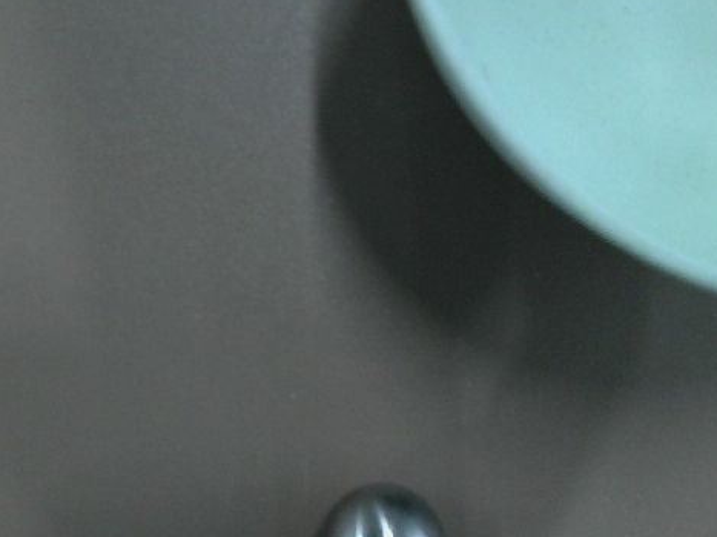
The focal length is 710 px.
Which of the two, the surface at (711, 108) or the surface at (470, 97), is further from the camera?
The surface at (711, 108)
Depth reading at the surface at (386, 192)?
~6 in
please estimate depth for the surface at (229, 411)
~6 in
